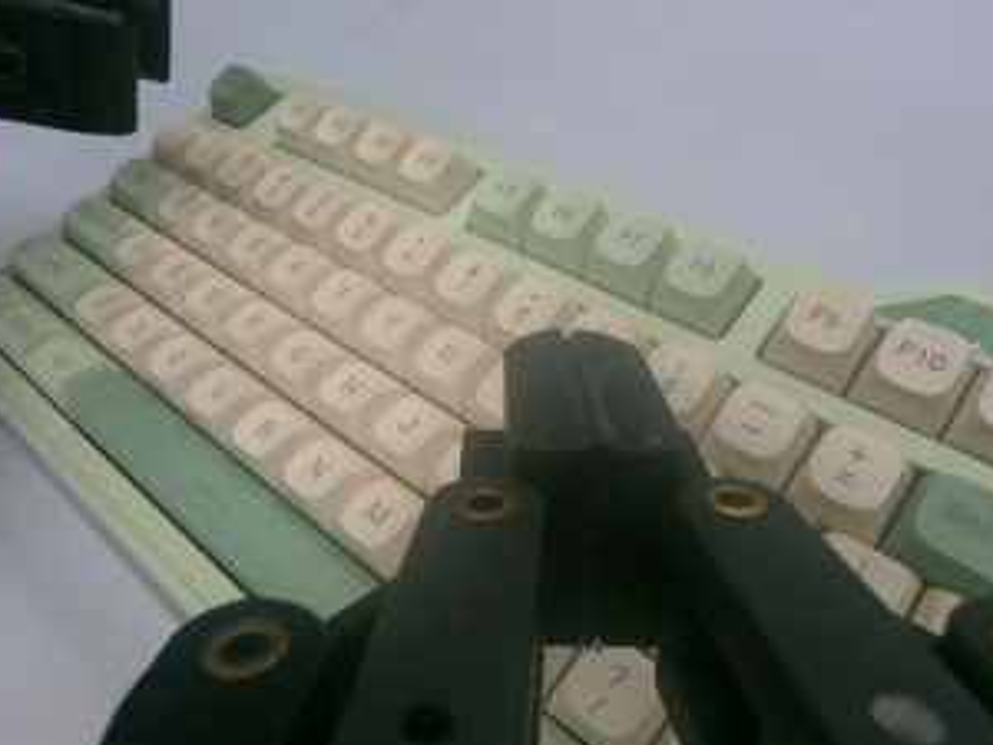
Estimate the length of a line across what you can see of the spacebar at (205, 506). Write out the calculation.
Physical size ≈ 1.7 cm
Endpoints: (186, 529), (240, 466)
Size in the image = √((240 − 186)² + (529 − 466)²) = 83 px
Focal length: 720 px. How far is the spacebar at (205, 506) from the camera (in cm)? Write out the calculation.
Distance from the camera = focal length × physical size ÷ size in the image = 720 × 1.7 ÷ 83 = 14.7 cm
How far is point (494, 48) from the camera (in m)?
0.30
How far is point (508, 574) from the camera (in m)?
0.06
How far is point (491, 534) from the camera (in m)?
0.07
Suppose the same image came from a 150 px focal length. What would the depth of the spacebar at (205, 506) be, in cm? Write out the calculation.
Distance from the camera = focal length × physical size ÷ size in the image = 150 × 1.7 ÷ 83 = 3.1 cm
